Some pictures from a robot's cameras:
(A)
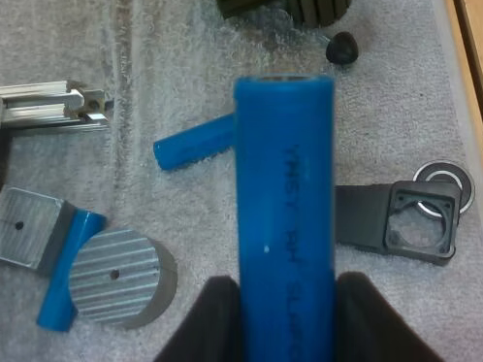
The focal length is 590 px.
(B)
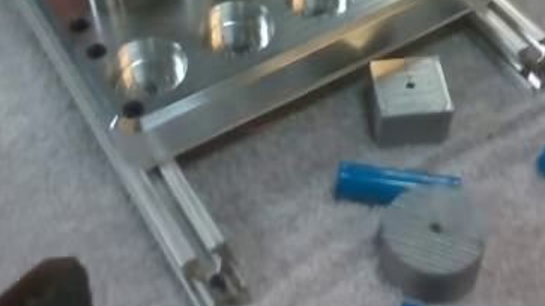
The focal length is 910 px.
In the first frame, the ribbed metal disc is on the left.
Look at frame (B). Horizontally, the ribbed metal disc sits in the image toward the right.
